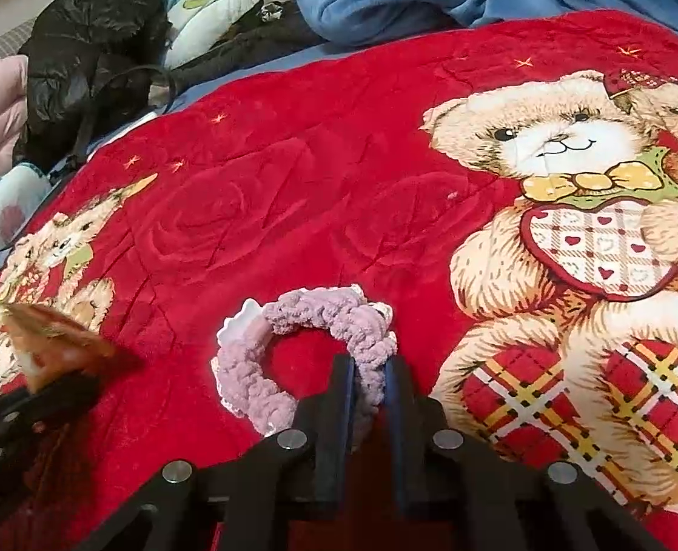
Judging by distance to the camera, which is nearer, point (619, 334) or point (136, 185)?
point (619, 334)

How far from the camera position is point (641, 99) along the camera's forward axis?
0.525ft

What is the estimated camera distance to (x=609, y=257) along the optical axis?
0.349ft

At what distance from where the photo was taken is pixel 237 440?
112 mm

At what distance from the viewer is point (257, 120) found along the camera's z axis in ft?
1.029

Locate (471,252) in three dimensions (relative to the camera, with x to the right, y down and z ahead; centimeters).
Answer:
(4.9, -0.8, 13.2)

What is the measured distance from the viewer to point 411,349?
11.3 centimetres

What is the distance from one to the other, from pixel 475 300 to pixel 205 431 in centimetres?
10.4

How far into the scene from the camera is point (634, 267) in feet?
0.327

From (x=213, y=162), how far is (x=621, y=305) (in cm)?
29.1

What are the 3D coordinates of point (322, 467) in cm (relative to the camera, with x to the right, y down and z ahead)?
(-0.4, 4.0, 7.0)

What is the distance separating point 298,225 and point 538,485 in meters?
0.154

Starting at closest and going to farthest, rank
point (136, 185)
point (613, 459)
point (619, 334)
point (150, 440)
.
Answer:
point (613, 459), point (619, 334), point (150, 440), point (136, 185)

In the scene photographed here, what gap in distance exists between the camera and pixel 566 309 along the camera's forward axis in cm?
10.1

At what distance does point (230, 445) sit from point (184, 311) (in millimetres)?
79

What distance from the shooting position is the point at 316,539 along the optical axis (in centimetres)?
8.5

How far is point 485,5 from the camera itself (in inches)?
15.05

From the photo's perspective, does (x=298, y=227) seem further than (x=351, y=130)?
No

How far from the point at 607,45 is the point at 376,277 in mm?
336

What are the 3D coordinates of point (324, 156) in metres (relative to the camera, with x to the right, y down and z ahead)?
(-0.010, -0.075, 0.226)

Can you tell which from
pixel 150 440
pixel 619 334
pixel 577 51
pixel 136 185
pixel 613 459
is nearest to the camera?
pixel 613 459

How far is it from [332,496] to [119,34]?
1055mm

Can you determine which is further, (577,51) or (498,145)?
(577,51)
